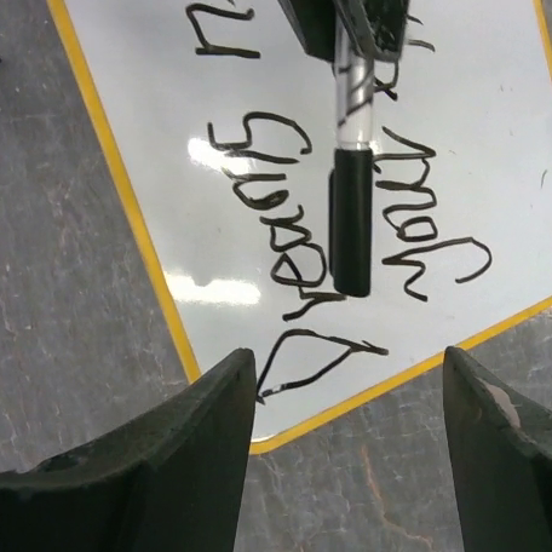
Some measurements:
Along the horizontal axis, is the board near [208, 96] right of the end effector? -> no
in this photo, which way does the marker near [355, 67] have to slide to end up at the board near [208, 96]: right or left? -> left
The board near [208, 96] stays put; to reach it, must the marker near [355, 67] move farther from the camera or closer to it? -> farther
